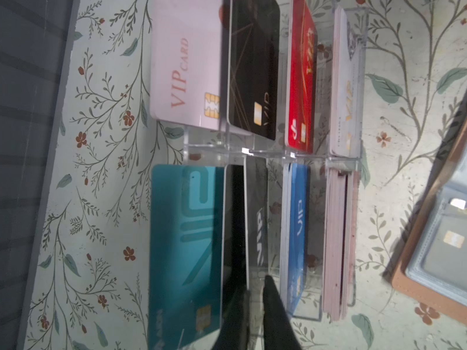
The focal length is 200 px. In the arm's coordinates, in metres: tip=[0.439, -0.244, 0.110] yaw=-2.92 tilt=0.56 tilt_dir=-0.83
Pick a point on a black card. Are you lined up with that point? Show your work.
Black card: pixel (255, 16)
Where the gripper would land: (252, 289)
Gap right in the image ≈ -0.002 m
Gap up in the image ≈ 0.132 m
Image right, in the arm's axes = (cos(yaw), sin(yaw)) = (cos(-2.92), sin(-2.92)) = (-0.976, -0.220)
Image up, in the arm's axes = (-sin(yaw), cos(yaw)) = (0.220, -0.976)
Move = gap right × image right + gap up × image up = -0.002 × (-0.976, -0.220) + 0.132 × (0.220, -0.976) = (0.031, -0.128) m
New position = tip + move = (0.439, -0.244) + (0.031, -0.128) = (0.470, -0.372) m
Distance to move = √(0.031² + (-0.128)²) = 0.132 m
Lined up (within 0.02 m)? 0.132 ≥ 0.02, so no
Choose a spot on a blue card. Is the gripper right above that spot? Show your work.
Blue card: pixel (187, 188)
Where the gripper would land: (252, 289)
Gap right in the image ≈ -0.032 m
Gap up in the image ≈ 0.044 m
Image right, in the arm's axes = (cos(yaw), sin(yaw)) = (cos(-2.92), sin(-2.92)) = (-0.976, -0.220)
Image up, in the arm's axes = (-sin(yaw), cos(yaw)) = (0.220, -0.976)
Move = gap right × image right + gap up × image up = -0.032 × (-0.976, -0.220) + 0.044 × (0.220, -0.976) = (0.041, -0.036) m
New position = tip + move = (0.439, -0.244) + (0.041, -0.036) = (0.480, -0.280) m
Distance to move = √(0.041² + (-0.036)²) = 0.055 m
Lined up (within 0.02 m)? 0.055 ≥ 0.02, so no
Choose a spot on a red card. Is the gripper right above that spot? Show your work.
Red card: pixel (301, 60)
Where the gripper would land: (252, 289)
Gap right in the image ≈ 0.022 m
Gap up in the image ≈ 0.116 m
Image right, in the arm's axes = (cos(yaw), sin(yaw)) = (cos(-2.92), sin(-2.92)) = (-0.976, -0.220)
Image up, in the arm's axes = (-sin(yaw), cos(yaw)) = (0.220, -0.976)
Move = gap right × image right + gap up × image up = 0.022 × (-0.976, -0.220) + 0.116 × (0.220, -0.976) = (0.004, -0.118) m
New position = tip + move = (0.439, -0.244) + (0.004, -0.118) = (0.443, -0.362) m
Distance to move = √(0.004² + (-0.118)²) = 0.118 m
Lined up (within 0.02 m)? 0.118 ≥ 0.02, so no
